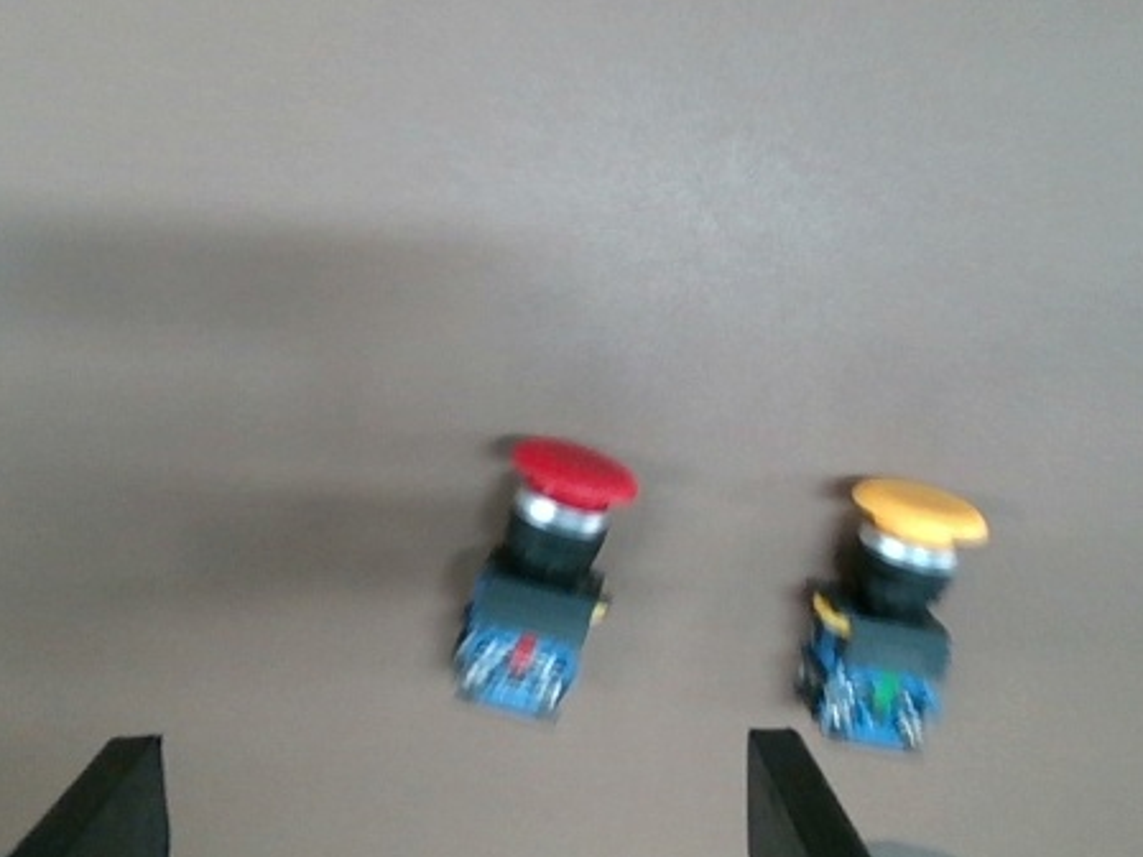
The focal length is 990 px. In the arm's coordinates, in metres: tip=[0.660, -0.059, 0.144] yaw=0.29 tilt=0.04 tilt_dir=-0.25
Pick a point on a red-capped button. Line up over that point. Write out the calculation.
Red-capped button: at (562, 473)
Where the gripper would land: (465, 517)
Error right in the picture ≈ 0.029 m
Error up in the picture ≈ 0.020 m
Picture right, in the arm's axes = (cos(yaw), sin(yaw)) = (cos(0.29), sin(0.29)) = (0.958, 0.286)
Picture up, in the arm's axes = (-sin(yaw), cos(yaw)) = (-0.286, 0.958)
Move = error right × picture right + error up × picture up = 0.029 × (0.958, 0.286) + 0.020 × (-0.286, 0.958) = (0.022, 0.027) m
New position = tip + move = (0.660, -0.059) + (0.022, 0.027) = (0.682, -0.032) m
Distance to move = √(0.022² + 0.027²) = 0.035 m
Lined up already (within 0.02 m)? 0.035 ≥ 0.02, so no
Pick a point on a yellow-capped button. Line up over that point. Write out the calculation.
Yellow-capped button: at (919, 513)
Where the gripper would land: (465, 517)
Error right in the picture ≈ 0.133 m
Error up in the picture ≈ 0.004 m
Picture right, in the arm's axes = (cos(yaw), sin(yaw)) = (cos(0.29), sin(0.29)) = (0.958, 0.286)
Picture up, in the arm's axes = (-sin(yaw), cos(yaw)) = (-0.286, 0.958)
Move = error right × picture right + error up × picture up = 0.133 × (0.958, 0.286) + 0.004 × (-0.286, 0.958) = (0.126, 0.042) m
New position = tip + move = (0.660, -0.059) + (0.126, 0.042) = (0.786, -0.017) m
Distance to move = √(0.126² + 0.042²) = 0.133 m
Lined up already (within 0.02 m)? 0.133 ≥ 0.02, so no
